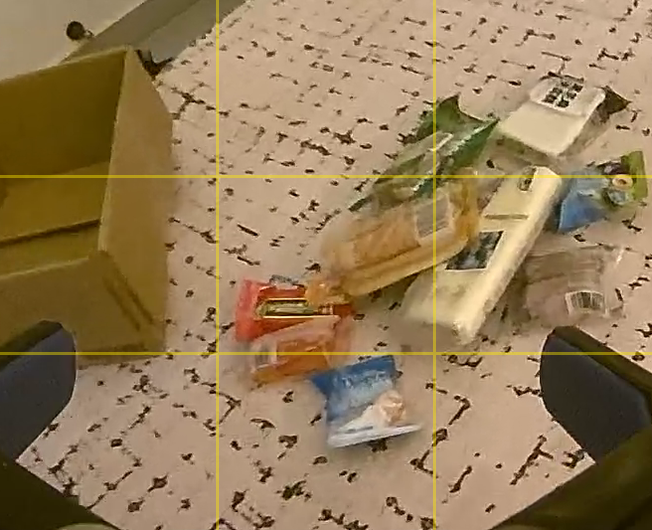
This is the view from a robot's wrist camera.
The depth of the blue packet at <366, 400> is 346 mm.
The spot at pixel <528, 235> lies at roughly 371 mm from the camera.
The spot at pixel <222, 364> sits 416 mm from the camera.
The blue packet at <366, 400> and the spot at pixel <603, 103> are 245 mm apart.
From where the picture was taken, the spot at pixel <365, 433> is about 333 mm away.
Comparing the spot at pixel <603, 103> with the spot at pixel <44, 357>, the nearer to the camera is the spot at pixel <44, 357>.
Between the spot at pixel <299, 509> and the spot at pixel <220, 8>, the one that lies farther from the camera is the spot at pixel <220, 8>.
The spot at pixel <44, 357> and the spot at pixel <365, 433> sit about 236 mm from each other.
